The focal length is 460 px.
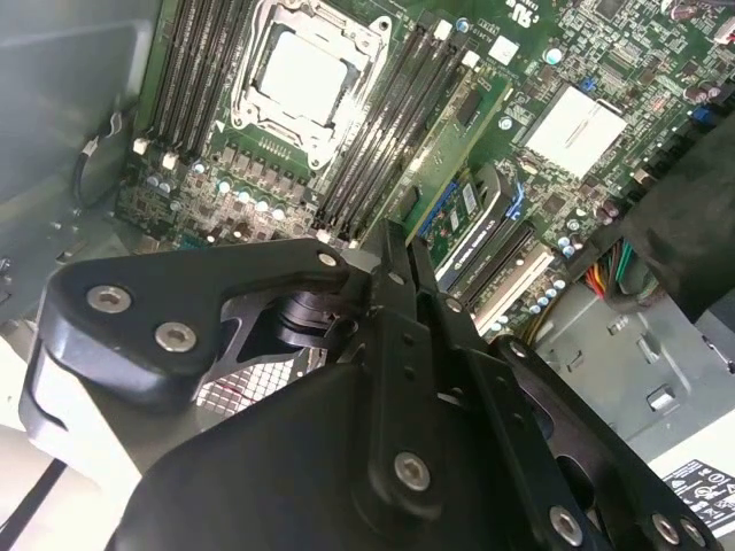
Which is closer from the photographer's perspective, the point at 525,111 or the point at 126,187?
the point at 525,111

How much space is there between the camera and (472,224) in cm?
24.4

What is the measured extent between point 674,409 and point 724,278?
69 mm

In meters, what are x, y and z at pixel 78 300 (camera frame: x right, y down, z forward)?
(-0.045, 0.004, 0.071)

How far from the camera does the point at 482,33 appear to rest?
0.836ft

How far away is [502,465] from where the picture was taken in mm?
76

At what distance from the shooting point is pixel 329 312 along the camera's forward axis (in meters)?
0.124

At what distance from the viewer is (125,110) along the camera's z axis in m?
0.290

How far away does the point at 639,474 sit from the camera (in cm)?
9.3

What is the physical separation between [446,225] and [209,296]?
20.8 centimetres

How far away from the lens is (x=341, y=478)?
68 mm

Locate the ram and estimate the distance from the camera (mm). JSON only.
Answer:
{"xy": [459, 127], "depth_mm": 283}

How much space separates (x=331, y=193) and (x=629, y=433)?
22.9 cm

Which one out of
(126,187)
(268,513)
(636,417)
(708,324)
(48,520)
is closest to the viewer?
(268,513)

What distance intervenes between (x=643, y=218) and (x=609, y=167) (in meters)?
0.044

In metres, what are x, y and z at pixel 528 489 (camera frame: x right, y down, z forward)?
(0.025, 0.034, 0.070)

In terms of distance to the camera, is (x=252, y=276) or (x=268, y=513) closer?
(x=268, y=513)

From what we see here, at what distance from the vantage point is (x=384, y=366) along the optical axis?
84 millimetres
